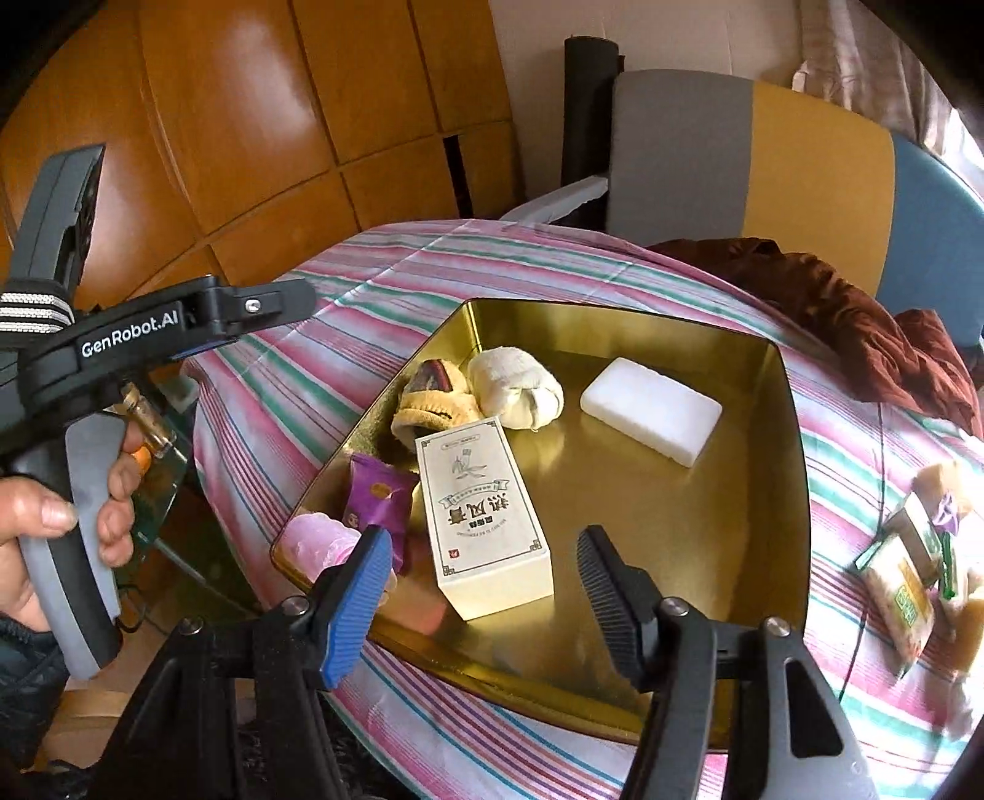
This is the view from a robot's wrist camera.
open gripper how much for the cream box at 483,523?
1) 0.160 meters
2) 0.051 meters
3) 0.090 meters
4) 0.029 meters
2
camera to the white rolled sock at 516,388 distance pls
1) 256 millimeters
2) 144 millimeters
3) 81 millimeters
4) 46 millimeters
1
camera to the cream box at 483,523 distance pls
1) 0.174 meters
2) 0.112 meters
1
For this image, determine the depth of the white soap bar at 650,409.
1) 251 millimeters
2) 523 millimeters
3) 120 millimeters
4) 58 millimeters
1
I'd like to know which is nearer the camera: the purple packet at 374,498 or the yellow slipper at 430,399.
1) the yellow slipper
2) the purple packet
2
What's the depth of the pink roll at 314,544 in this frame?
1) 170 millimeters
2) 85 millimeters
1
